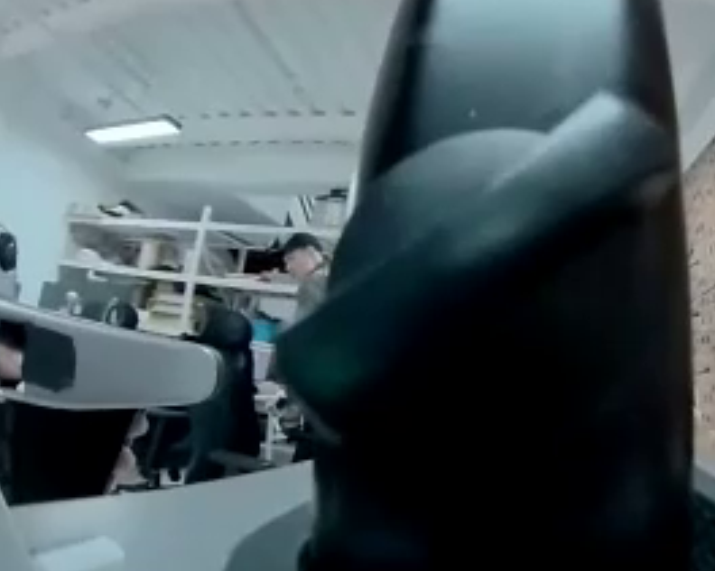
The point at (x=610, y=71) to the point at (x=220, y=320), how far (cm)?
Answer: 166 centimeters
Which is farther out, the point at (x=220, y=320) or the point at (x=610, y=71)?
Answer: the point at (x=220, y=320)
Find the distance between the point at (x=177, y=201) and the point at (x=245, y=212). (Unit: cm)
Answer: 68 centimeters
